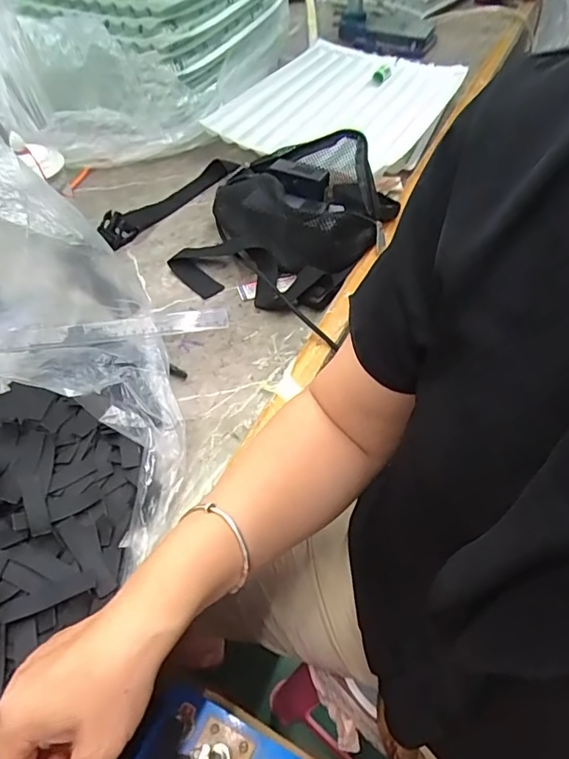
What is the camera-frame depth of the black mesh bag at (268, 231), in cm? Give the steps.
Edge pixels: (107, 242), (338, 348)
True size across the view ≈ 33.5 cm
Size in the image = sqrt((338 - 107)^2 + (348 - 242)^2) = 254 px
Focal length ≈ 510 px
Distance = focal length * true size / size in the image = 510 * 33.5 / 254 = 67.3 cm
